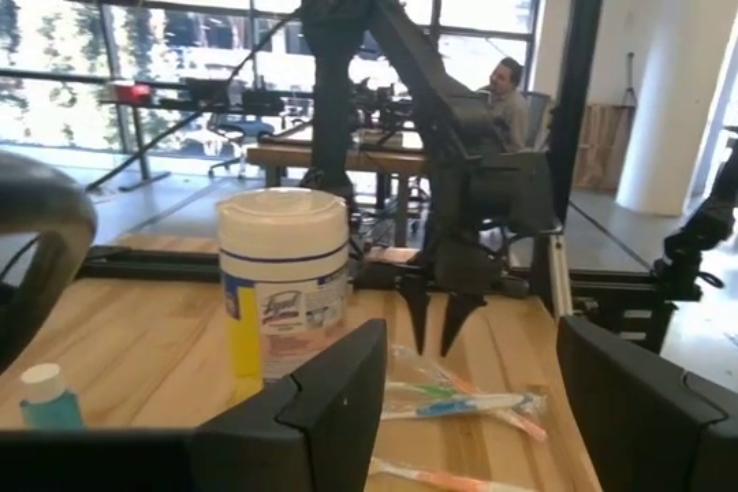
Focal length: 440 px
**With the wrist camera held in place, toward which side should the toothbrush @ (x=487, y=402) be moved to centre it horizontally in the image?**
Left

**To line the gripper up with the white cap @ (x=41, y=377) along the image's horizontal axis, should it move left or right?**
Left

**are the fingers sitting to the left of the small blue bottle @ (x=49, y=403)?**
No

